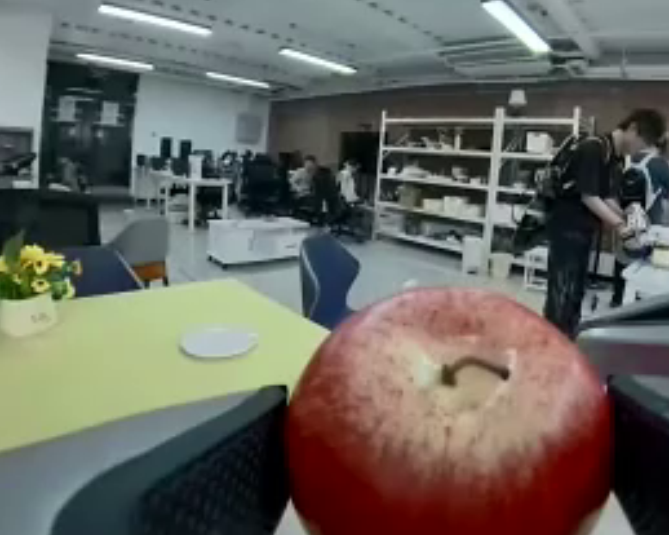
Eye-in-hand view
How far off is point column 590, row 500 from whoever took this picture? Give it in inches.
2.4 inches
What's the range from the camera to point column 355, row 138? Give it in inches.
225.1 inches
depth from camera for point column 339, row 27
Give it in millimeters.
4387 millimeters
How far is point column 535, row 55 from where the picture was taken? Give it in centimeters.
369.2 centimeters
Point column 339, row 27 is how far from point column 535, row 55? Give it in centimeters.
249.5 centimeters
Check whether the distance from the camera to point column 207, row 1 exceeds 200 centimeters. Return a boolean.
true
